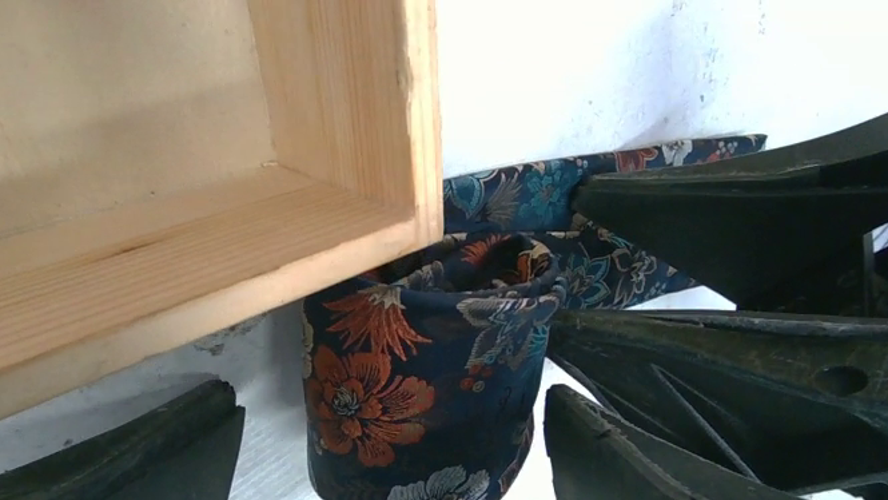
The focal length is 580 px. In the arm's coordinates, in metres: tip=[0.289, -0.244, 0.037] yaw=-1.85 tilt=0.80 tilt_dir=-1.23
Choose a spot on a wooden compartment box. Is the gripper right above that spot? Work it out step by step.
Wooden compartment box: pixel (138, 166)
Going straight down, the gripper lands at: (388, 393)
Error right in the picture ≈ -0.043 m
Error up in the picture ≈ 0.058 m
Picture right, in the arm's axes = (cos(yaw), sin(yaw)) = (cos(-1.85), sin(-1.85)) = (-0.276, -0.961)
Picture up, in the arm's axes = (-sin(yaw), cos(yaw)) = (0.961, -0.276)
Move = error right × picture right + error up × picture up = -0.043 × (-0.276, -0.961) + 0.058 × (0.961, -0.276) = (0.068, 0.025) m
Target = tip + move = (0.289, -0.244) + (0.068, 0.025) = (0.357, -0.219) m
Distance to move = √(0.068² + 0.025²) = 0.072 m
Lined up (within 0.02 m)? 0.072 ≥ 0.02, so no
